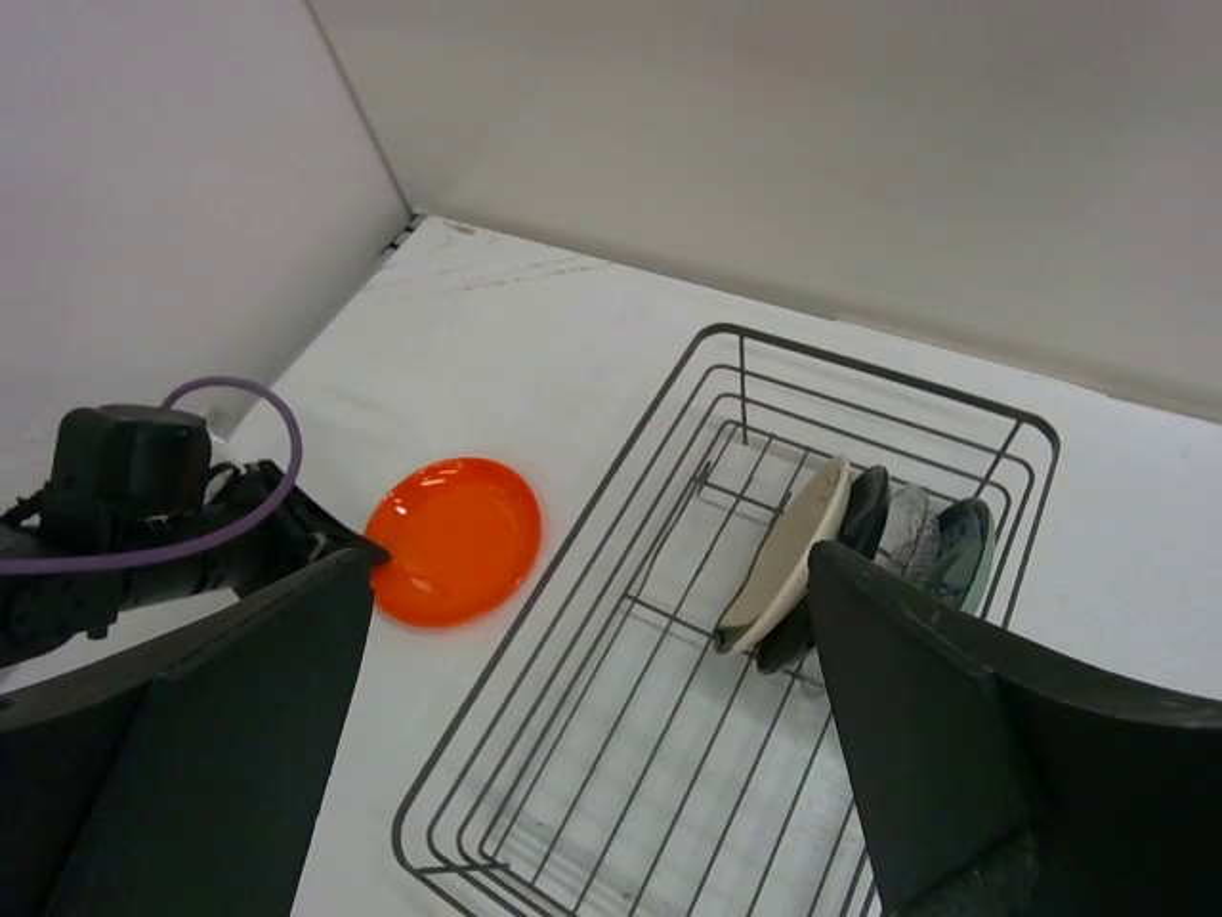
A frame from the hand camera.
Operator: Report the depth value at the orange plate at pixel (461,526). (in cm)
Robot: Depth: 62.0 cm.
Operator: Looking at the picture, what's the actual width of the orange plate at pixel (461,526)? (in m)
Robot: About 0.126 m.
